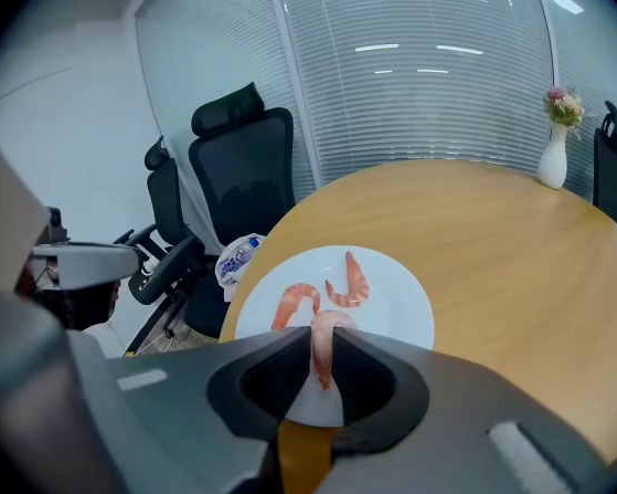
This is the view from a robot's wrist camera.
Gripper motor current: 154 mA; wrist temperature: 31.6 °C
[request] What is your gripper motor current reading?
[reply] My gripper motor current is 154 mA.
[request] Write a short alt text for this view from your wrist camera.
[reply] A gripper holds a shrimp over a white plate with two more shrimp on a wooden table in an office.
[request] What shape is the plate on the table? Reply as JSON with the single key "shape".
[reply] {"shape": "round"}
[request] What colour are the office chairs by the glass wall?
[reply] Black
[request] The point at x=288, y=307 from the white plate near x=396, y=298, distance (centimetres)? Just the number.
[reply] 9.0
